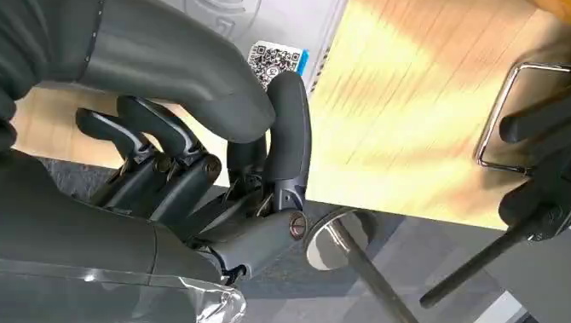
<question>Work out how far the surface at (453, 15) is from the camera's viewpoint. (Unit: centimeters) Answer in JSON.</question>
<answer>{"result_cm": 20.7}</answer>
<question>how far between the surface at (396, 95) and the surface at (533, 254)
(Unit: centimeters) Answer in JSON.</question>
<answer>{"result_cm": 91.5}</answer>
<question>Compare the depth of the surface at (478, 47) and the surface at (568, 266). Which is farther? Answer in JSON.</question>
<answer>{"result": "surface at (568, 266)"}</answer>
<question>How far from the camera would you say the surface at (527, 122) is, in centimeters? Answer in JSON.</question>
<answer>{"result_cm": 14.3}</answer>
<question>Which sits closer to the camera, the surface at (533, 254) or the surface at (396, 95), in this frame? Answer in JSON.</question>
<answer>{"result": "surface at (396, 95)"}</answer>
<question>what depth is the surface at (415, 50) at
(Unit: centimeters) Answer in JSON.</question>
<answer>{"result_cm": 20.9}</answer>
<question>Work out how far the surface at (527, 122) is from the surface at (478, 47). (Unit: centimeters) Answer in JSON.</question>
<answer>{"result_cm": 10.9}</answer>
